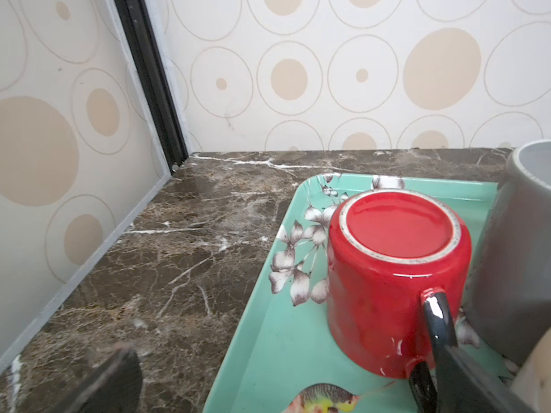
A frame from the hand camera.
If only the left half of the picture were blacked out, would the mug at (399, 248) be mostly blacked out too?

no

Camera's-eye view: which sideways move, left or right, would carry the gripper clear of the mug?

left

